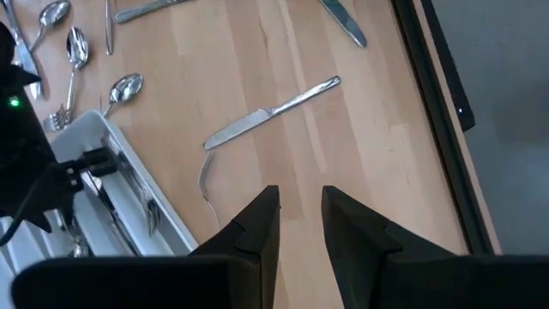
the spot at pixel (173,181) camera range - 42.6 centimeters.
the spot at pixel (497,58) depth - 117.9 centimeters.
direct distance the spot at pixel (183,77)–the spot at pixel (47,273) - 44.6 centimeters.
